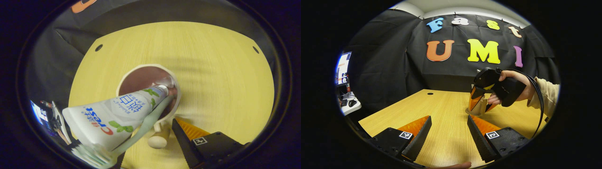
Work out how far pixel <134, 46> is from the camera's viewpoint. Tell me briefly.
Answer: Relative to the camera, pixel <134, 46> sits at a depth of 28.9 cm.
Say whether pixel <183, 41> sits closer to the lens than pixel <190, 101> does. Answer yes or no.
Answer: No.
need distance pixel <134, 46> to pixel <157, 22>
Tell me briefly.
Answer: Pixel <134, 46> and pixel <157, 22> are 22.8 cm apart.
